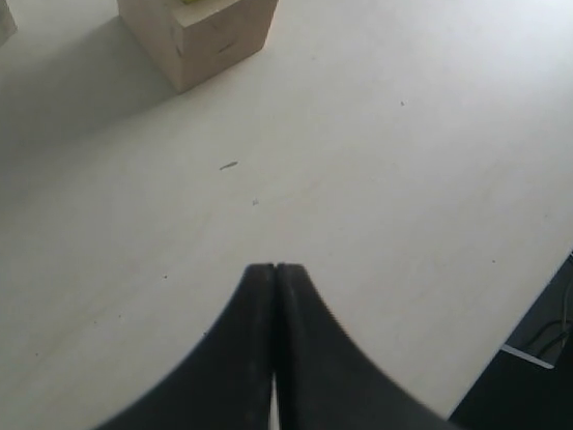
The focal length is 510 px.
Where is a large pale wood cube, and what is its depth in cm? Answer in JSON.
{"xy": [195, 39], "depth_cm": 31.8}
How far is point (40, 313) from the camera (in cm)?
30.3
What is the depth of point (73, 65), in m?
0.36
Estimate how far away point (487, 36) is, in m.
0.45
